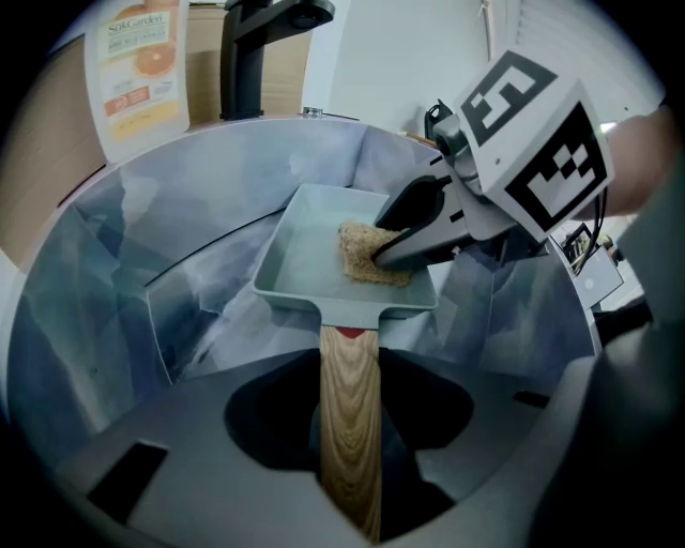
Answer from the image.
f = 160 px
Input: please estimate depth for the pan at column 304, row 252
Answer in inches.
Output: I'd say 7.6 in.
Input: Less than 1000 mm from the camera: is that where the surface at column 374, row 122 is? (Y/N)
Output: Y
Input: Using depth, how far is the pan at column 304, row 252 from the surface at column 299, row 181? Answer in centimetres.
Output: Around 12.2 cm, point to point.
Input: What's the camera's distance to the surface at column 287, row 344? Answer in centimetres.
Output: Maybe 13.0 cm.
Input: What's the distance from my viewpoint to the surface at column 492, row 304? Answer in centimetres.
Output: Looks like 18.8 cm.
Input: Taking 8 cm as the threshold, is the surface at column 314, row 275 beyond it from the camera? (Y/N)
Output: Y
